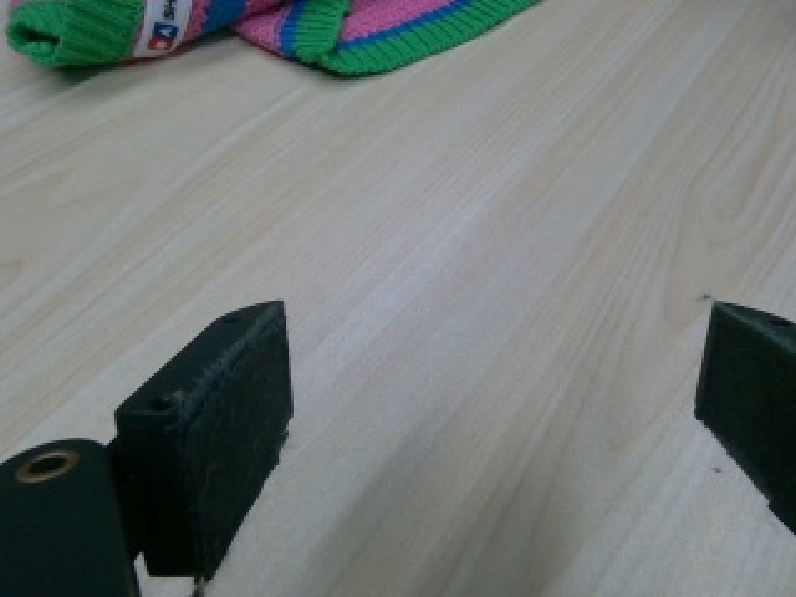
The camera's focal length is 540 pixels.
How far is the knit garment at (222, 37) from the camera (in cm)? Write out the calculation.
Actual size: about 17.6 cm
Edge pixels: (8, 37), (476, 37)
Size in the image = 476 - 8 = 468 px
Depth = focal length * actual size / size in the image = 540 * 17.6 / 468 = 20.3 cm
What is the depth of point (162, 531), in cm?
6.8
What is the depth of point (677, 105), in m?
0.214
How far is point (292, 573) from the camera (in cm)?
12.2
